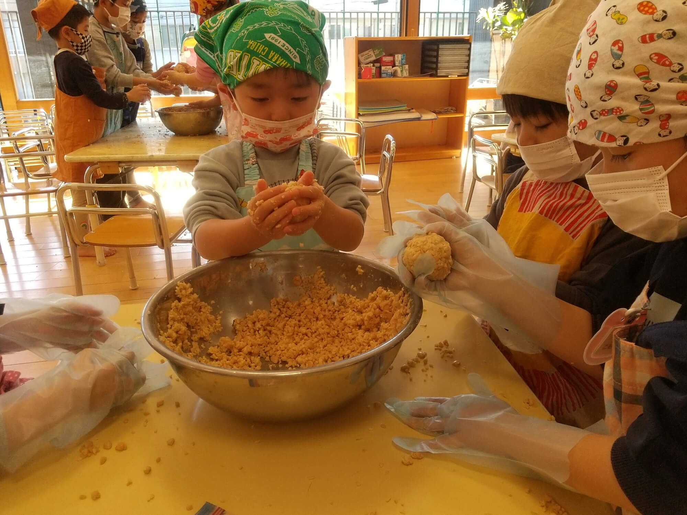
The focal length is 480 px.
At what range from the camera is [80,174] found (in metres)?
2.86

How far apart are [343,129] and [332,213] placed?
435 cm

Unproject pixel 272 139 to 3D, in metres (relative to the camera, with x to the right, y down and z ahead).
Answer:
(-0.17, -0.28, 1.14)

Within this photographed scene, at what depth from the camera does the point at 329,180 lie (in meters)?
1.23

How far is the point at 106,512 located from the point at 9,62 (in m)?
5.58

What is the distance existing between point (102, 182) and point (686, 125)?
120 inches

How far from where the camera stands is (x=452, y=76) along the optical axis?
5.28 metres

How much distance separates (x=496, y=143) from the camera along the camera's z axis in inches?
133

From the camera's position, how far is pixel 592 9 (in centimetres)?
89

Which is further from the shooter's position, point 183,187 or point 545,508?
point 183,187

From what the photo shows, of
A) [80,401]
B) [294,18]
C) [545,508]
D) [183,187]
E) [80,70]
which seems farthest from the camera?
[183,187]

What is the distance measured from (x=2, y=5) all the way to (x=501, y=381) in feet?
19.1

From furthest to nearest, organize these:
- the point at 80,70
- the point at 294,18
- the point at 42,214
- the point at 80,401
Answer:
1. the point at 42,214
2. the point at 80,70
3. the point at 294,18
4. the point at 80,401

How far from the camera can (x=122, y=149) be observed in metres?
2.47

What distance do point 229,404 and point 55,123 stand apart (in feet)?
9.52

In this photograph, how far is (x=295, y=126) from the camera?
112 cm

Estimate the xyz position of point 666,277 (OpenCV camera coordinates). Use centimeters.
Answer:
(44, 3, 65)

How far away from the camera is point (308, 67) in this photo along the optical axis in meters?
1.05

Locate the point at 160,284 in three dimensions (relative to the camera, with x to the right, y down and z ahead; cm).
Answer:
(-108, 16, 279)

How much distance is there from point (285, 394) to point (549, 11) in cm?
87

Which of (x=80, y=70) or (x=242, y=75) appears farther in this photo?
(x=80, y=70)

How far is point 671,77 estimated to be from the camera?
22.5 inches

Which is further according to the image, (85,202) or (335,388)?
(85,202)
